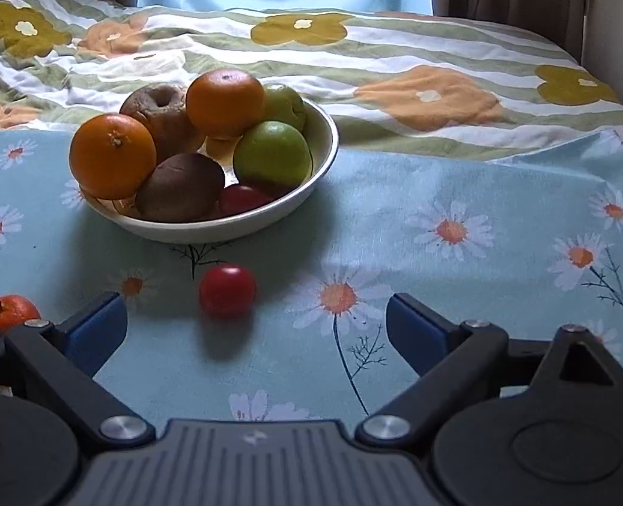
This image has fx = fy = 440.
- Which object lies further away from the lens, the small red fruit seen at (227, 292) or the spot at (553, 25)?
- the spot at (553, 25)
- For this image, determine the depth of the blue cloth seen at (489, 304).
- 25.4cm
- what's the real distance the spot at (3, 281) to the blue cloth seen at (489, 304)
- 32.7cm
- Is the flowered duvet seen at (369, 51) located more distant from the camera compared to the spot at (583, 43)? Answer yes or no.
- no
- The mandarin seen at (8, 311) or the spot at (113, 162): which one is nearer the camera?
- the mandarin seen at (8, 311)
